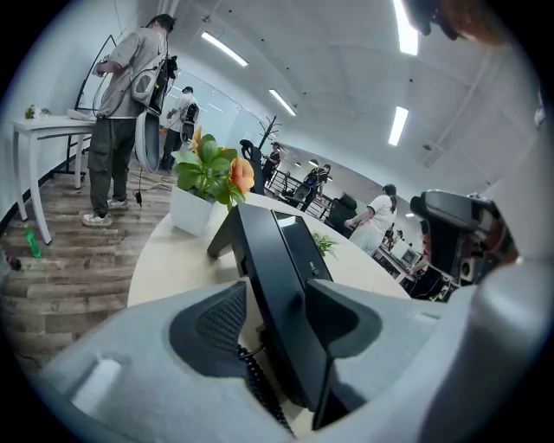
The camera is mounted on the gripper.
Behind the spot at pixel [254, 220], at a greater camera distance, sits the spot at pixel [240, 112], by 338.5cm.
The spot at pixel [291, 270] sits 11.6cm from the camera.
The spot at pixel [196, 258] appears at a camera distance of 15.4cm.
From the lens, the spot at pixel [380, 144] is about 309.7cm away.
